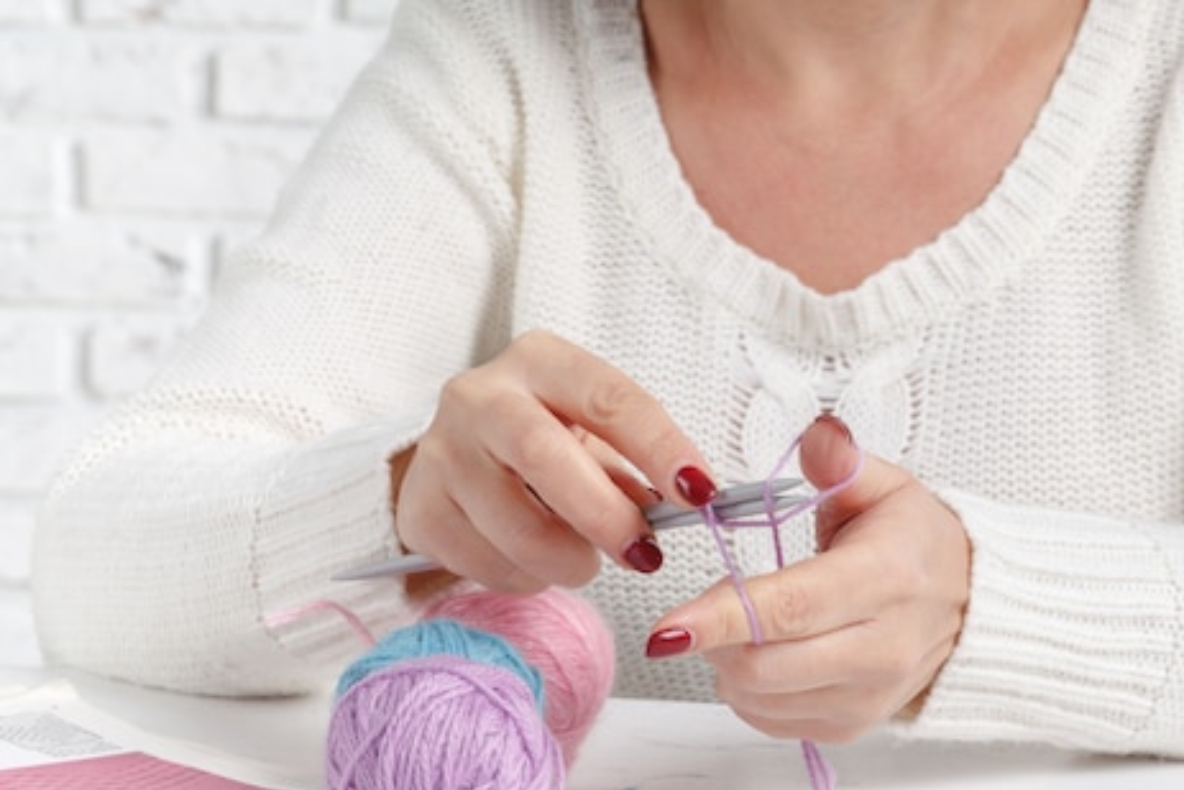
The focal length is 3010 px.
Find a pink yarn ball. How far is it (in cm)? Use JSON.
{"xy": [548, 650], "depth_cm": 132.7}
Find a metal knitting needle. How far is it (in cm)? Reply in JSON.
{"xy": [655, 520], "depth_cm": 125.3}
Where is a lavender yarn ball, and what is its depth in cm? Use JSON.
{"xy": [443, 752], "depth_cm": 119.6}
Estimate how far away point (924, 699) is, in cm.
135.6
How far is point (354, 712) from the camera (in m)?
1.221
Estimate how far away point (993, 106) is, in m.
1.769
